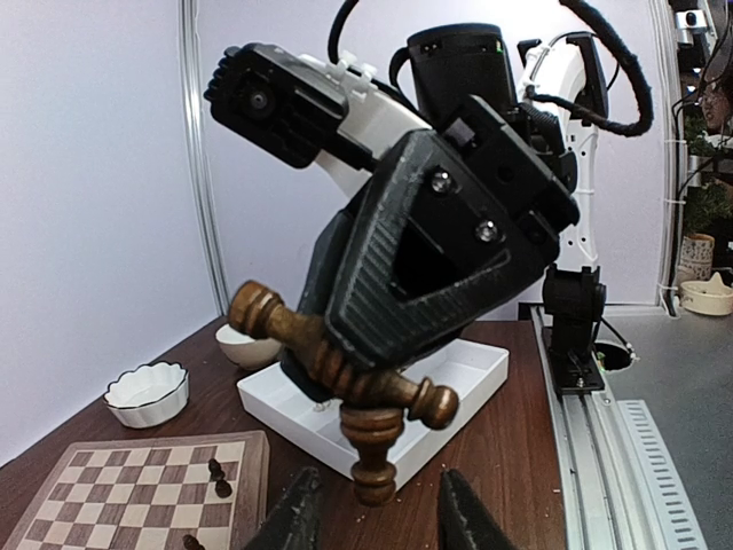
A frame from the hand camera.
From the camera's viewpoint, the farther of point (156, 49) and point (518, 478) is point (156, 49).
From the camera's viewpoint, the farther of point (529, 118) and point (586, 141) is point (586, 141).
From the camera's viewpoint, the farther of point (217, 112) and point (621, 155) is point (621, 155).
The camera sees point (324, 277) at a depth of 0.12m.
